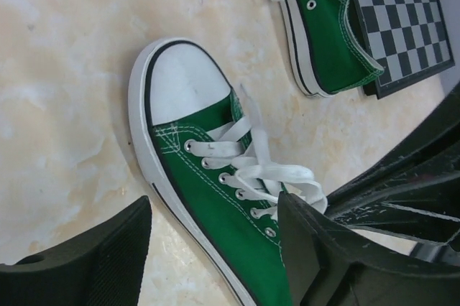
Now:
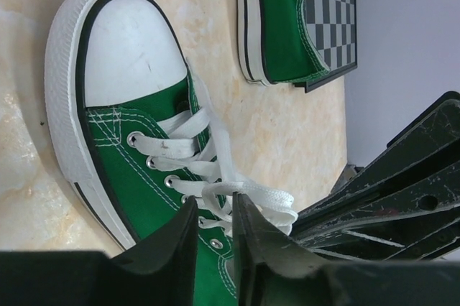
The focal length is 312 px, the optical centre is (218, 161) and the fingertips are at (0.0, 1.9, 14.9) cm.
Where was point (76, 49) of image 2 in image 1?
[143, 87]
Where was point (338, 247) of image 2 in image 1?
[389, 226]
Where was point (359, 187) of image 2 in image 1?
[392, 160]
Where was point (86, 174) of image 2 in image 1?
[158, 175]
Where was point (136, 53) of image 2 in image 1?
[184, 83]
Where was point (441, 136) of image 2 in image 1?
out of view
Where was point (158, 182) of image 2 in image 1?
[214, 179]
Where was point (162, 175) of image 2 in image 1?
[216, 173]
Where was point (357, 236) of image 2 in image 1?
[404, 210]
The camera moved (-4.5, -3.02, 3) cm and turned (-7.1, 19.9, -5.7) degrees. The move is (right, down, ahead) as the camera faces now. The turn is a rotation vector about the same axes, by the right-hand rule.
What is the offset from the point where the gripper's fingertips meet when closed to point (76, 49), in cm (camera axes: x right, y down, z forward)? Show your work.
Match in image 1: (143, 87)
Lens distortion: small
With the camera's turn undone = (143, 87) rotated by (7.1, -19.9, 5.7) degrees = (18, 13)
Disparity in x = 18 - 76 = -58 px
Pixels from centre = 18 - 218 = -200 px
Depth = (focal length · move right - pixels from centre · move ahead) / disparity = (312 · (-4.5) - (-200) · 3) / (-58) = (-1404 - (-600)) / (-58) = -804 / (-58) = 13.9 cm
Right of the camera = (x - centre x) · depth / focal length = (76 - 218) · 13.9 / 312 = -6.3 cm
Down from the camera = (y - centre y) · depth / focal length = (49 - 161) · 13.9 / 312 = -5.0 cm
Offset = (right, down, depth) - fingertips = (-6.3, -5.0, 13.9) - (0.0, 1.9, 14.9) = (-6.3, -6.9, -1.0) cm
If I closed now, would that point be between the fingertips? no
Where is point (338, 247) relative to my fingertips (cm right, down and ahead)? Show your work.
Match in image 1: (389, 226)
Lens distortion: small
With the camera's turn undone = (389, 226) rotated by (7.1, -19.9, 5.7) degrees = (260, 191)
Disparity in x = 260 - 338 = -78 px
Pixels from centre = 260 - 218 = 42 px
Depth = (focal length · move right - pixels from centre · move ahead) / disparity = (312 · (-4.5) - 42 · 3) / (-78) = (-1404 - 126) / (-78) = -1530 / (-78) = 19.6 cm
Right of the camera = (x - centre x) · depth / focal length = (338 - 218) · 19.6 / 312 = 7.5 cm
Down from the camera = (y - centre y) · depth / focal length = (247 - 161) · 19.6 / 312 = 5.4 cm
Offset = (right, down, depth) - fingertips = (7.5, 5.4, 19.6) - (0.0, 1.9, 14.9) = (7.5, 3.5, 4.7) cm
If I closed now, would that point be between the fingertips? no
